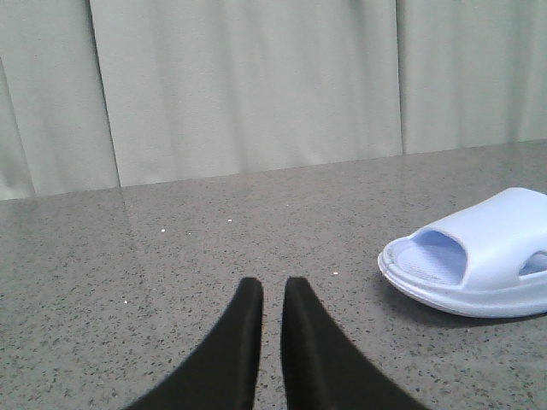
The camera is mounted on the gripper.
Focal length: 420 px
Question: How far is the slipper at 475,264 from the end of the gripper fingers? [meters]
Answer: My estimate: 0.193 meters.

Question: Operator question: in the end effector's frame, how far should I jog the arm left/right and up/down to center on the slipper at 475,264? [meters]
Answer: You'd move 0.127 meters right and 0.064 meters down.

